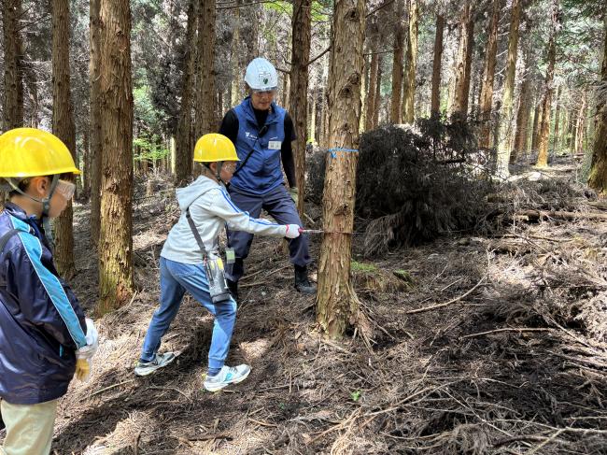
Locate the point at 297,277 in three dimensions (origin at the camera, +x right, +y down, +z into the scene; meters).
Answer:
(-0.07, 0.56, 4.70)

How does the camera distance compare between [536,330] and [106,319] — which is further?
[106,319]

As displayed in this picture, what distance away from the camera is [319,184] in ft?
28.2

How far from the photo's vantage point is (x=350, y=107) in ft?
11.4

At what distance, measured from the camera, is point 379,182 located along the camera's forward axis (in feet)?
21.0

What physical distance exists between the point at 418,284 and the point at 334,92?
7.98 feet

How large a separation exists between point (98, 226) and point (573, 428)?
962 cm

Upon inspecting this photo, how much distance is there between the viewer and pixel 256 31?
19344 millimetres

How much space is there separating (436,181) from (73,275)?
22.3ft

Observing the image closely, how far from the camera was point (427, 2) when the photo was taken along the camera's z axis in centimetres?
1484

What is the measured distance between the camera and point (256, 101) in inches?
168

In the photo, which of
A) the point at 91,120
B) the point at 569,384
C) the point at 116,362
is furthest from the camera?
the point at 91,120

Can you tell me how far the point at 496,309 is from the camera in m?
3.78

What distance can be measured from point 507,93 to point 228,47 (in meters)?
12.9

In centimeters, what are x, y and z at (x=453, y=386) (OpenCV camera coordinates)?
(103, 109, 291)

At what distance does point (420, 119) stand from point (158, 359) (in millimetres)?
4979

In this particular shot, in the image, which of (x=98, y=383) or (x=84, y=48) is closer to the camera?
(x=98, y=383)

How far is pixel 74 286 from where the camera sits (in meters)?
7.69

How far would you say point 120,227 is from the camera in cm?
515

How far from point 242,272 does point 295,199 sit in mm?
1243

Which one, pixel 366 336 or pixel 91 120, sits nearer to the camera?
pixel 366 336

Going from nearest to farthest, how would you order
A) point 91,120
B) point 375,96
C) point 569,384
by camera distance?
point 569,384 < point 91,120 < point 375,96

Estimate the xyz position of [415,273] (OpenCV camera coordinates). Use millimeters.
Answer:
(1349, 553, 5145)
